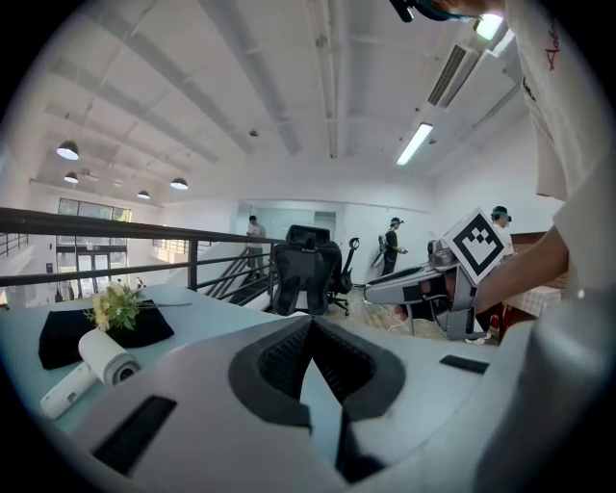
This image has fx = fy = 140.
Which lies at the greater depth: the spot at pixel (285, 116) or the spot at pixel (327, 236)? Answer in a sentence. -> Between the spot at pixel (327, 236) and the spot at pixel (285, 116), the one that lies farther from the camera is the spot at pixel (285, 116).
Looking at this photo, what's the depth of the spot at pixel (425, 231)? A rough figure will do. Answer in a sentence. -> Seen from the camera, the spot at pixel (425, 231) lies at a depth of 3.3 m.
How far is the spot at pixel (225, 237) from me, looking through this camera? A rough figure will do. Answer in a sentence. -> Measured from the camera, the spot at pixel (225, 237) is 1.2 m away.
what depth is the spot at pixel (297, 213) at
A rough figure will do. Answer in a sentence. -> Relative to the camera, the spot at pixel (297, 213) sits at a depth of 5.1 m.
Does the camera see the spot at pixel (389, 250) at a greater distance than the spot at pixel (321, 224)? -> no
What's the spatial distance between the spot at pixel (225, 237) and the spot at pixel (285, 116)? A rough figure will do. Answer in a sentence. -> The direct distance between the spot at pixel (225, 237) and the spot at pixel (285, 116) works out to 3.0 m.
